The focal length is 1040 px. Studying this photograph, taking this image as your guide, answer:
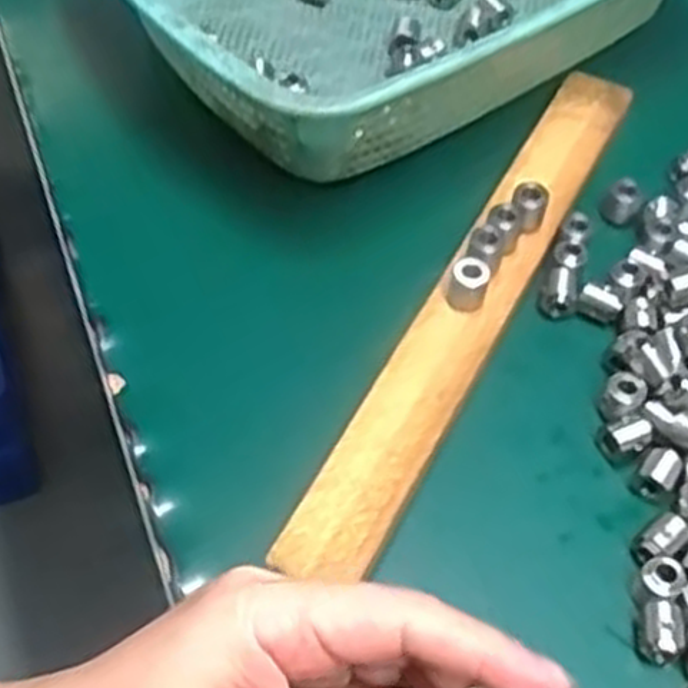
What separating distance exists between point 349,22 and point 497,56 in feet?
0.45

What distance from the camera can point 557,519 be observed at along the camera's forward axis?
0.41 meters

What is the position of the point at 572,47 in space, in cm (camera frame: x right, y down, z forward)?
(11.2, -14.5, 52.5)

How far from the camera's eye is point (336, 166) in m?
0.50

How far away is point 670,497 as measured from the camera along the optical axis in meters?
0.41

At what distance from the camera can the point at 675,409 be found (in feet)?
1.37

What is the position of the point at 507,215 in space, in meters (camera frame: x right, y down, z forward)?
(0.071, -0.055, 0.460)

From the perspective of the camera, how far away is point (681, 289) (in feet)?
1.48

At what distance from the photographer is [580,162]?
1.681 ft

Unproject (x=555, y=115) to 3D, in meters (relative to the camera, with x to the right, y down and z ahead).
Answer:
(0.105, -0.113, 0.528)

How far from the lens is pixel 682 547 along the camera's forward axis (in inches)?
15.30

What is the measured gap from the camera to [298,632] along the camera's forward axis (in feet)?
0.82

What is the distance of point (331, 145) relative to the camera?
0.48 meters
